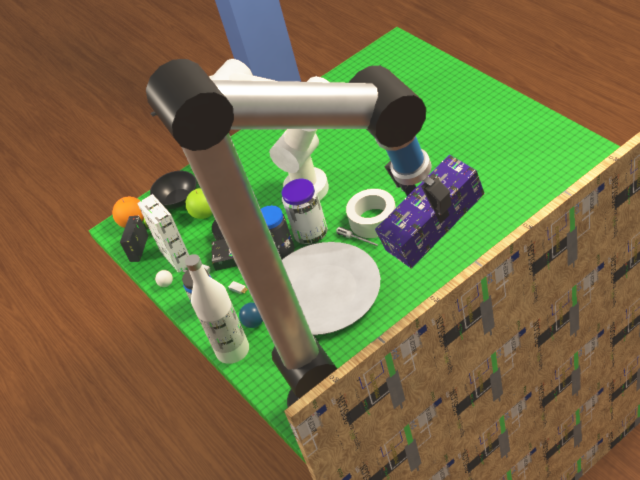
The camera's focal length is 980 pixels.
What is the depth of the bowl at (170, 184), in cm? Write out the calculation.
Physical size ~ 9.0 cm
Endpoints: (161, 176), (186, 198)
Size in the image = sqrt((186 - 161)**2 + (198 - 176)**2) = 33 px
Distance from the camera = focal length * physical size / size in the image = 980 * 9.0 / 33 = 267.3 cm
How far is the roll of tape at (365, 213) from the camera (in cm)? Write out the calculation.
Physical size ~ 12.0 cm
Endpoints: (354, 232), (380, 190)
Size in the image = sqrt((380 - 354)**2 + (232 - 190)**2) = 49 px
Distance from the camera = focal length * physical size / size in the image = 980 * 12.0 / 49 = 240.0 cm
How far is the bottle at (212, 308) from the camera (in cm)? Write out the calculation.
Physical size ~ 7.2 cm
Endpoints: (197, 315), (229, 301)
Size in the image = sqrt((229 - 197)**2 + (315 - 301)**2) = 35 px
Distance from the camera = focal length * physical size / size in the image = 980 * 7.2 / 35 = 201.6 cm
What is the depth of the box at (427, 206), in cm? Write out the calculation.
Physical size ~ 9.8 cm
Endpoints: (412, 191), (449, 228)
Size in the image = sqrt((449 - 412)**2 + (228 - 191)**2) = 52 px
Distance from the camera = focal length * physical size / size in the image = 980 * 9.8 / 52 = 184.7 cm
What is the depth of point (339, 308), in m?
2.18
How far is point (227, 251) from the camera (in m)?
2.33
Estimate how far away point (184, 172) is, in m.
2.54
